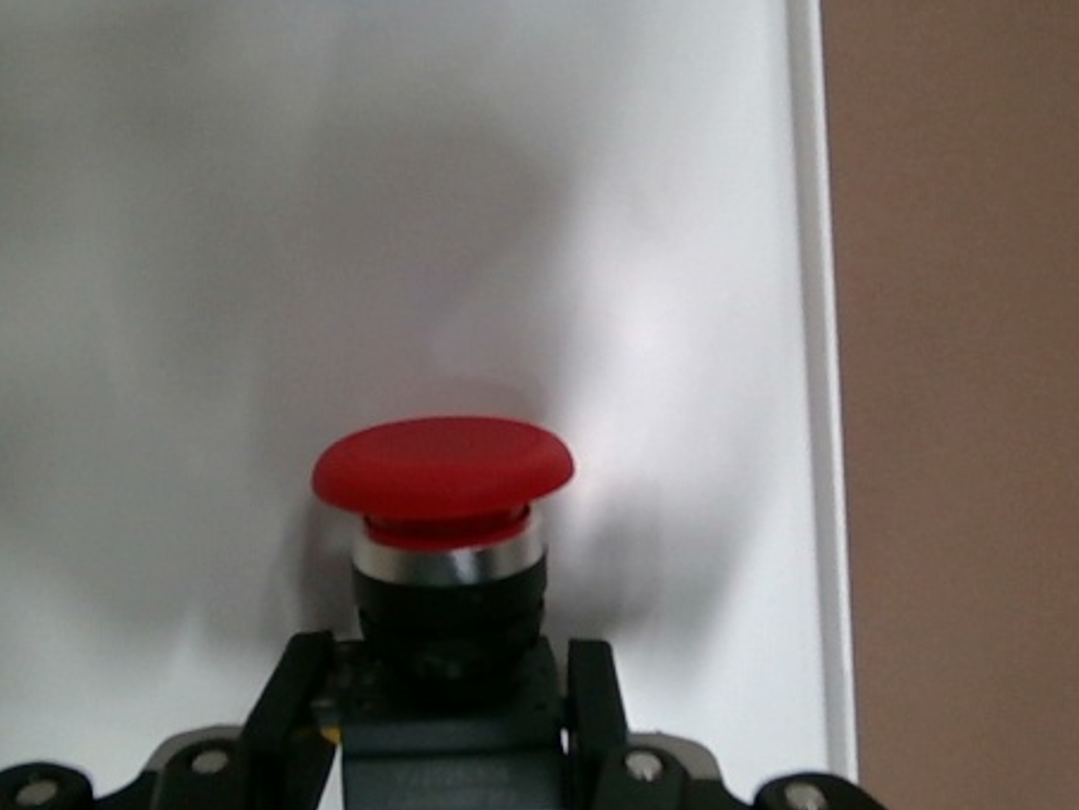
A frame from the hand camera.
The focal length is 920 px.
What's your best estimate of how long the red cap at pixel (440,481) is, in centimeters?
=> 3.9
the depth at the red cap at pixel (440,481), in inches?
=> 5.4
